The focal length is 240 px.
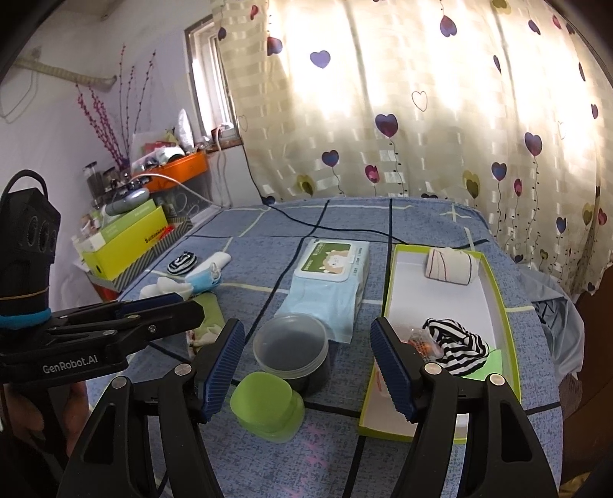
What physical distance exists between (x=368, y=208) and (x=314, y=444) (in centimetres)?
50.2

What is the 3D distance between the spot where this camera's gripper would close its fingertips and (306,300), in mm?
129

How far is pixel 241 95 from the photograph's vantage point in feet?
1.599

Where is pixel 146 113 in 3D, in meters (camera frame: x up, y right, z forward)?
(0.620, -0.672, 0.672)

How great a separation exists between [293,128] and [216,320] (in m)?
0.500

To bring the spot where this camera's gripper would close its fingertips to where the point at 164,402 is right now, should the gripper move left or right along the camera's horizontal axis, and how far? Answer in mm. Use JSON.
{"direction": "left", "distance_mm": 46}

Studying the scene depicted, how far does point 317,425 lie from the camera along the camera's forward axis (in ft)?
0.599

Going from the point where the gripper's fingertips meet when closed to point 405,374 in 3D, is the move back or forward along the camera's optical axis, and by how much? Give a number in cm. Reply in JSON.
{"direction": "back", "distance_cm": 5.7}

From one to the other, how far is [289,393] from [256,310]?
181 mm

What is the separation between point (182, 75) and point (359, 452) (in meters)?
1.067

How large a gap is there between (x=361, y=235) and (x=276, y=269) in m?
0.184

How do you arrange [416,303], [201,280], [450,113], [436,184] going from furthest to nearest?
[436,184] > [450,113] > [201,280] > [416,303]

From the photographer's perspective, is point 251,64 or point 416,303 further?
point 251,64

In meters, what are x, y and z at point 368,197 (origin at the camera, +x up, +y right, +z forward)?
(0.168, 0.166, 0.596)

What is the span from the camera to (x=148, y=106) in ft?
2.163

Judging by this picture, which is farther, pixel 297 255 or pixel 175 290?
pixel 297 255

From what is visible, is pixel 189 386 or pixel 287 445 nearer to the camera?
pixel 189 386

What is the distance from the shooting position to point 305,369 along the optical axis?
182 mm

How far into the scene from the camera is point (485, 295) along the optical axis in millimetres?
267

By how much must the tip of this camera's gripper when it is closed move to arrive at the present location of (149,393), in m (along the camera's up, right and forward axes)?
(-0.011, -0.057, -0.069)

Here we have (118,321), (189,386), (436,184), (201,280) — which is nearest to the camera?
(189,386)

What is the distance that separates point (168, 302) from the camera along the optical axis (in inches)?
6.48

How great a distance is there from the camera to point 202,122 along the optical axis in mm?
682

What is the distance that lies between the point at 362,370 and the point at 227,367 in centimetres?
18.2

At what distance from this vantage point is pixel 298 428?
0.548 feet

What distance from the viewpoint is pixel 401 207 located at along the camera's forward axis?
0.526 m

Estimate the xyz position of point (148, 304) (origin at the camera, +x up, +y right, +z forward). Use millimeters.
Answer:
(-35, -125, 155)
